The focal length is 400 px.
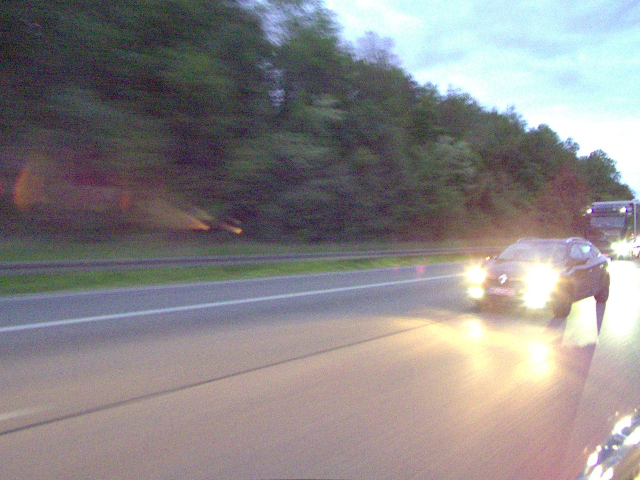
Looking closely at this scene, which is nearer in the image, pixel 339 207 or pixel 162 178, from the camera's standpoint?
pixel 162 178

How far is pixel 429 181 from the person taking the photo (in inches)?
1671

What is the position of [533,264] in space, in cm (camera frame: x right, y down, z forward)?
(428, 48, 816)

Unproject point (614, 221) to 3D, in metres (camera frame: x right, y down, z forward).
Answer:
(20.67, -1.27, 28.67)

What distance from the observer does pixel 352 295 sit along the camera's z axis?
32.6 feet

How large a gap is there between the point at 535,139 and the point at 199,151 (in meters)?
76.0

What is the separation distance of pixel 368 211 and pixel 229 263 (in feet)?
78.8

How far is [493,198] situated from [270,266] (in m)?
45.0

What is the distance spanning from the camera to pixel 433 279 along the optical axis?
13.8 meters

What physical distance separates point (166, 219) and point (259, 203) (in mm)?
7999

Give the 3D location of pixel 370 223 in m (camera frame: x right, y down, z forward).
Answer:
(3.89, -1.21, 30.79)

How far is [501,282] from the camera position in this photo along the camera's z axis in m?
8.08

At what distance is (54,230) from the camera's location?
60.9 ft

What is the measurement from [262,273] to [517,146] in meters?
70.7

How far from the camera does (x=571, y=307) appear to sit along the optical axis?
791 cm

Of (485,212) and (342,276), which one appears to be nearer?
(342,276)

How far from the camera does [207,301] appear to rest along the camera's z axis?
8.97 meters

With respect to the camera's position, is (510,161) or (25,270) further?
(510,161)

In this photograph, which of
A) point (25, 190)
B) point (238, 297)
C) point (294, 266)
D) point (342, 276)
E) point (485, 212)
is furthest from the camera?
point (485, 212)

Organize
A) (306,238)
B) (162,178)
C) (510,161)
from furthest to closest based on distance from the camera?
(510,161) → (306,238) → (162,178)

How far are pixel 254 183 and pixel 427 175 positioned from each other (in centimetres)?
2284

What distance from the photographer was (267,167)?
2644 cm

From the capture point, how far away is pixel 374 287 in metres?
11.8
